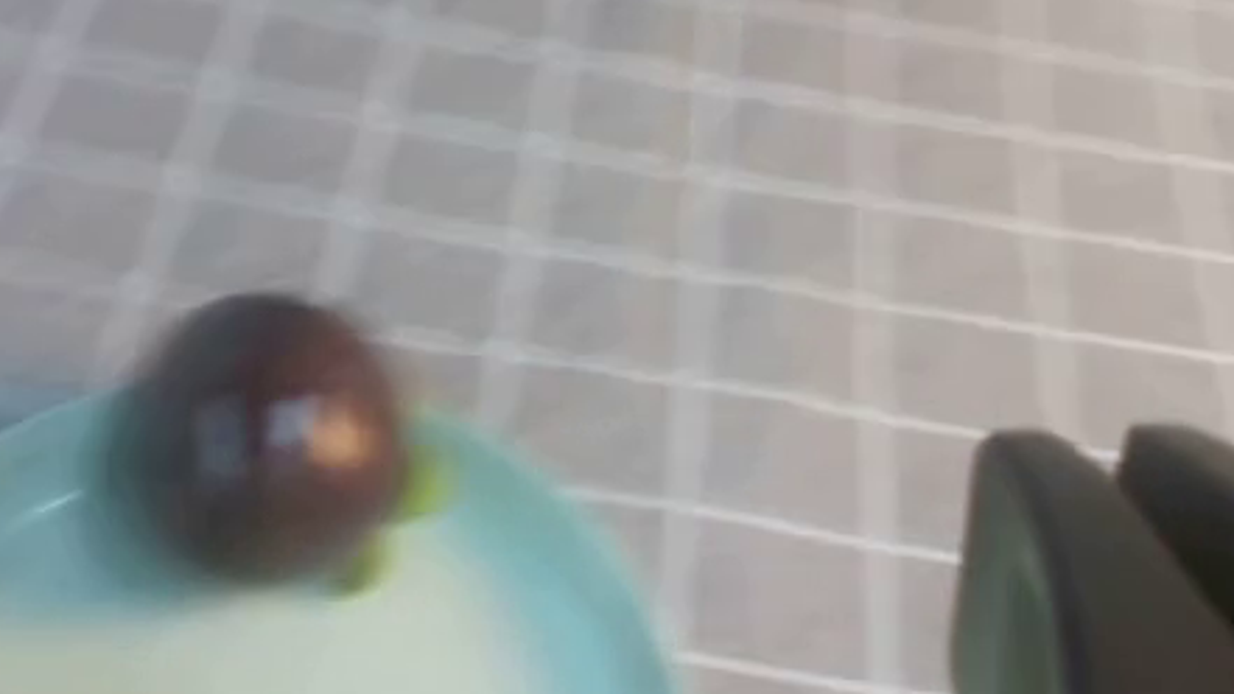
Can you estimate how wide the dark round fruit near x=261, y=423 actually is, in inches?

About 2.3 inches across.

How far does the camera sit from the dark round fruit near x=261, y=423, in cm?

I'd say 34.6 centimeters.

